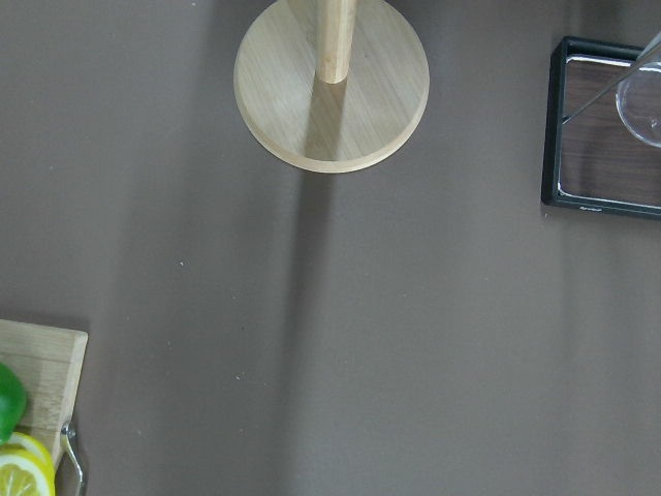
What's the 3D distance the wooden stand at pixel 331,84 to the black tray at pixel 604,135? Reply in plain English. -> The segment joining the wooden stand at pixel 331,84 and the black tray at pixel 604,135 has a length of 21.7 cm.
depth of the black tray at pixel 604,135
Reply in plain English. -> The scene depth at the black tray at pixel 604,135 is 37.2 cm.
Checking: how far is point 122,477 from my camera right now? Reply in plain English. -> The camera is separated from point 122,477 by 32.8 cm.
